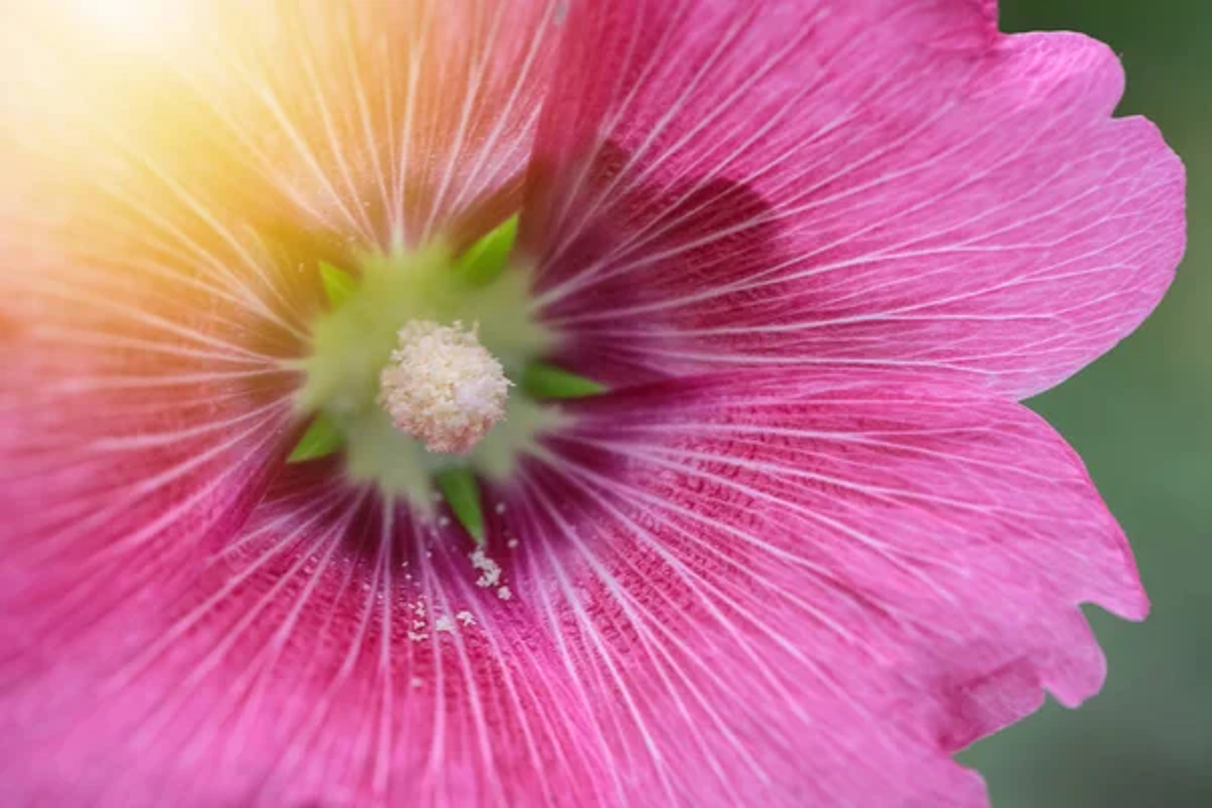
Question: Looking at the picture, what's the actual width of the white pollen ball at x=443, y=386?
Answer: 0.010 metres.

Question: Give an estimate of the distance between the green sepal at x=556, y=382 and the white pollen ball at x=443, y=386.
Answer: 0.015 metres.

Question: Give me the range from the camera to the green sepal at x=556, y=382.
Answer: 0.161 metres.

